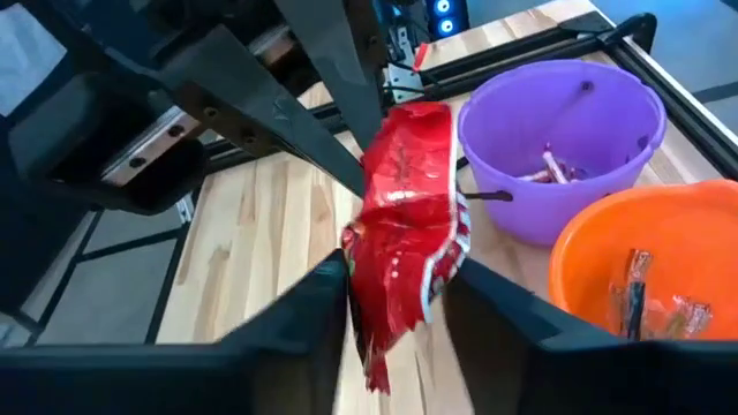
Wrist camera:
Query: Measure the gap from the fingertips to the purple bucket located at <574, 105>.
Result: 401 mm.
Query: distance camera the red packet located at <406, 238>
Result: 88 mm.
